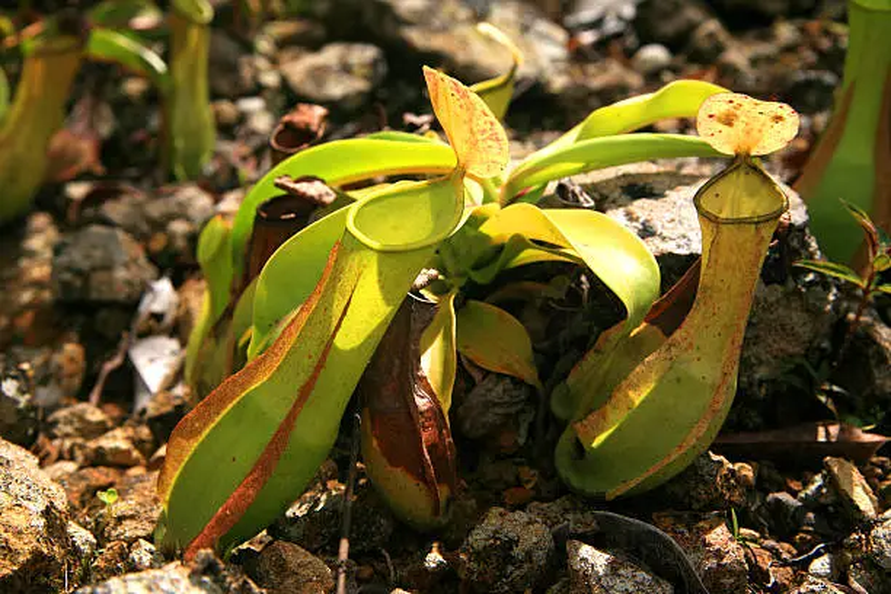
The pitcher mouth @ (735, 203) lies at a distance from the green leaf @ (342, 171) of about 132 millimeters.
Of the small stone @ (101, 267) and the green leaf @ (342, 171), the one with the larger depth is the small stone.
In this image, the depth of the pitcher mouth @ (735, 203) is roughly 403 millimeters.
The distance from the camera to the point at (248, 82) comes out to 719 millimeters.
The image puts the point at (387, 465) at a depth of 424 millimeters.
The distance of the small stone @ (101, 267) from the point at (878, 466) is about 302 millimeters.
